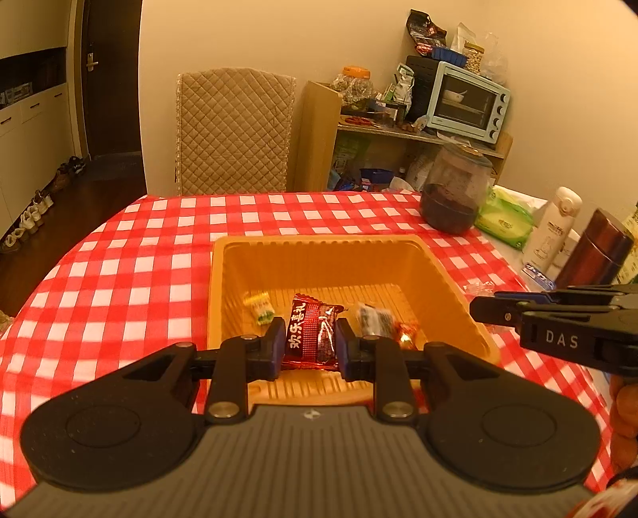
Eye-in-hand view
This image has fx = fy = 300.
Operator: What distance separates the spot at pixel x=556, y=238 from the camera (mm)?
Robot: 429 mm
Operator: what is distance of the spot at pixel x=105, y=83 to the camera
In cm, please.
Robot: 197.2 cm
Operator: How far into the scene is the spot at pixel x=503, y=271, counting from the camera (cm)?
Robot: 45.9 cm
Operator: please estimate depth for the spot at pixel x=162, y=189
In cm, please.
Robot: 127.0 cm
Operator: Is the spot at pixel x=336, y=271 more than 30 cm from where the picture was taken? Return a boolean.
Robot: True
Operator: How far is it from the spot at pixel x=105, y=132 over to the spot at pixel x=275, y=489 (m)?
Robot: 3.262 m
